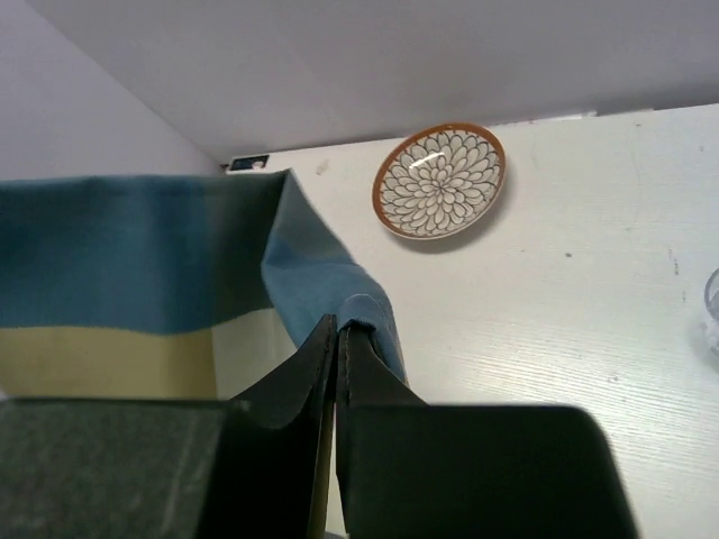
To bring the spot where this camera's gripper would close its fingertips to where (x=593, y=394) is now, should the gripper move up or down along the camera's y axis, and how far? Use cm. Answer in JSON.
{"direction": "down", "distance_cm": 11.1}

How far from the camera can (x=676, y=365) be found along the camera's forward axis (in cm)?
44.6

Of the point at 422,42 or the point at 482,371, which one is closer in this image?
the point at 482,371

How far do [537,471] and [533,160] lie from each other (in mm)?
669

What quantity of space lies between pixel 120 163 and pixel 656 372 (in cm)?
91.5

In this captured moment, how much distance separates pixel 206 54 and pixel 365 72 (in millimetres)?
270

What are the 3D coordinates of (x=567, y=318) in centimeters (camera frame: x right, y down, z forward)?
(24.5, 4.9, 51.5)

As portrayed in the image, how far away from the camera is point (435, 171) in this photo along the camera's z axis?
0.694m

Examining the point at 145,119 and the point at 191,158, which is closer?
the point at 145,119

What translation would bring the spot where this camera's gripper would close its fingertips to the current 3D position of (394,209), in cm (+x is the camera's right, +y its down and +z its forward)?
(6.1, -12.1, 54.1)

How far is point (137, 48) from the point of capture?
0.740 meters

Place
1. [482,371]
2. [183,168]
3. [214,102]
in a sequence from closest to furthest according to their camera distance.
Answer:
[482,371]
[214,102]
[183,168]

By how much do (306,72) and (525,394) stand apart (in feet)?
1.880

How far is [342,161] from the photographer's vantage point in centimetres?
81.7

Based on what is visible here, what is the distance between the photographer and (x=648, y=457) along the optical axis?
42.5 centimetres

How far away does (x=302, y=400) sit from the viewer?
7.9 cm

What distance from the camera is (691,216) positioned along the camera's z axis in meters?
0.501

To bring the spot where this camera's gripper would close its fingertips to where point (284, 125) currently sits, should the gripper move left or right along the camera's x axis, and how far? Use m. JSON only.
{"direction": "left", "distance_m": 0.137}

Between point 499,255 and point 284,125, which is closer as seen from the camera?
point 499,255

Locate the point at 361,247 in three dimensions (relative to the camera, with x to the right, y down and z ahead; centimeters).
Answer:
(0.2, -4.6, 70.8)

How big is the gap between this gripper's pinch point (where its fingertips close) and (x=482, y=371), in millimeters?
427

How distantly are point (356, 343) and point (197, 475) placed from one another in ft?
0.277

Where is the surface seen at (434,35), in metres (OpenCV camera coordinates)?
(0.099, -0.321, 0.581)

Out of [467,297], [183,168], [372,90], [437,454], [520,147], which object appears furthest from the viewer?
[183,168]

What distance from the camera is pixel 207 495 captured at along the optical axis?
3.2 cm

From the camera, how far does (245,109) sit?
821 millimetres

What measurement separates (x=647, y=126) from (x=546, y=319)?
29.6cm
